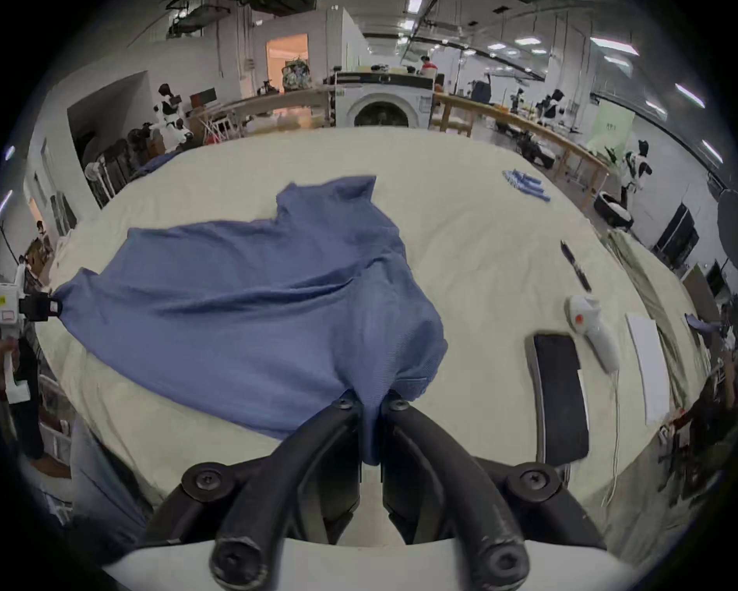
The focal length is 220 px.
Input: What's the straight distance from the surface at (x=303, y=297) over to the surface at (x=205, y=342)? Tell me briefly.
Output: Roughly 10.0 cm in a straight line.
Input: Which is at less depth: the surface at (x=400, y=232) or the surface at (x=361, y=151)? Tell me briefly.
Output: The surface at (x=400, y=232).
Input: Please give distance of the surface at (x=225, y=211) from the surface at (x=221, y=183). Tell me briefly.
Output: Somewhere around 18.0 cm.
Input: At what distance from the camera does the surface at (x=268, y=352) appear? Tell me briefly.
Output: It's roughly 15.9 cm from the lens.
